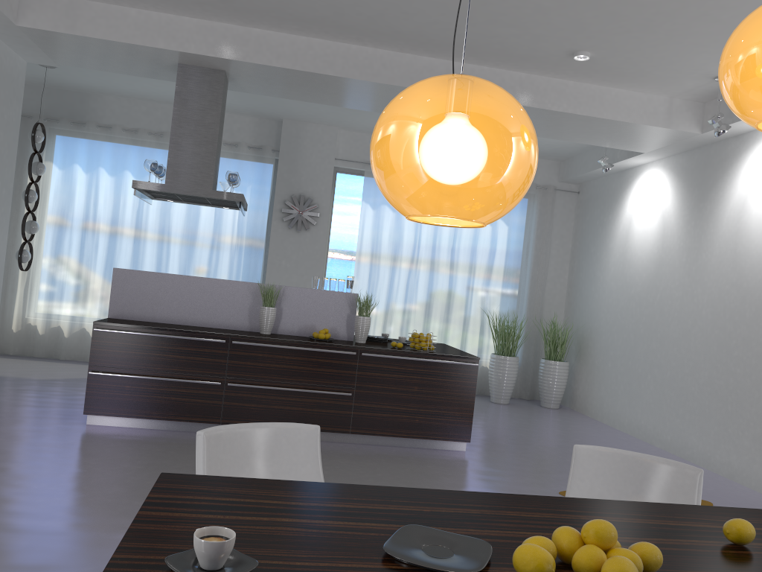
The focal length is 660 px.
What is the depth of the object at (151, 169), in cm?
609.7
